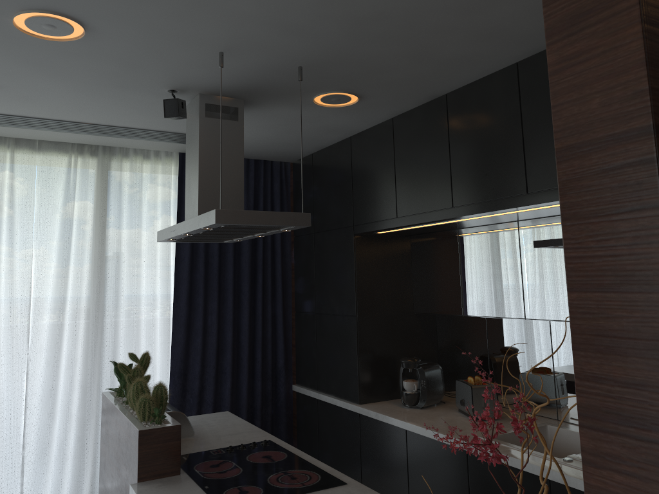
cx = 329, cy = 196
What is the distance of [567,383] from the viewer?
3.11 meters

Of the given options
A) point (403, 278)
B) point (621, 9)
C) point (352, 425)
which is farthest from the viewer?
point (403, 278)

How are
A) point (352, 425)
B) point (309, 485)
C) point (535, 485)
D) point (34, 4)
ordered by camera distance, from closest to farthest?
point (34, 4), point (309, 485), point (535, 485), point (352, 425)

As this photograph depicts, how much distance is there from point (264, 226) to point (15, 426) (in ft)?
7.98

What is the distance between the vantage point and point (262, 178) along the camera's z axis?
4.62 meters

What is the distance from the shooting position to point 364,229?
12.2ft

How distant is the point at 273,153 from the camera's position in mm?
4423

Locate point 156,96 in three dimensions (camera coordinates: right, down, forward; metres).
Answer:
(-0.92, -0.53, 3.02)

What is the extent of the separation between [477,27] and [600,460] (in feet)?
6.58

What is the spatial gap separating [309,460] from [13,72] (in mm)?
2240

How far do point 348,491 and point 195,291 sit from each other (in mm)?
2405

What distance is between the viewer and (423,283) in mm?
3917

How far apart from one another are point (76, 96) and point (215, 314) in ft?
6.44

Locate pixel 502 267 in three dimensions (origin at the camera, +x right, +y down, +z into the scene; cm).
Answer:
(100, 41, 330)

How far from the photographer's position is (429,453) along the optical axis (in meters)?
3.05

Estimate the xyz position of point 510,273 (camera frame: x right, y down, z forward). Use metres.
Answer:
(1.03, 0.44, 3.25)

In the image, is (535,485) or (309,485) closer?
(309,485)

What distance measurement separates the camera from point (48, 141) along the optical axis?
396cm

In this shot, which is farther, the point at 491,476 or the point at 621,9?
the point at 491,476

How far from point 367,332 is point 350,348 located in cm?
16

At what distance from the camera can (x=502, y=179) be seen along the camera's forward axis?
8.87ft

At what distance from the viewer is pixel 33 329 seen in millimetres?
3742

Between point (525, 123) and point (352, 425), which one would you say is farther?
point (352, 425)
